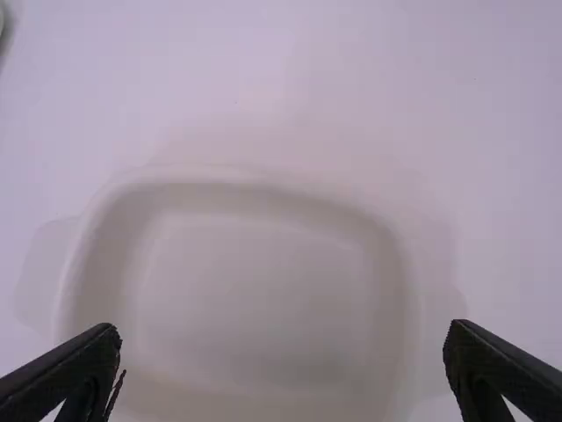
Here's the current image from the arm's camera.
> I need the actual distance from pixel (532, 365) to pixel (322, 409), not the on-screen one. Answer in cm. Answer in JSON.
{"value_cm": 16}
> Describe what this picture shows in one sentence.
A blurry, empty, pale container with rounded corners sits on a light surface, with two dark gripper fingers reaching in from the bottom corners.
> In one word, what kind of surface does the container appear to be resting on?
Table
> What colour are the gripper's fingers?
Black
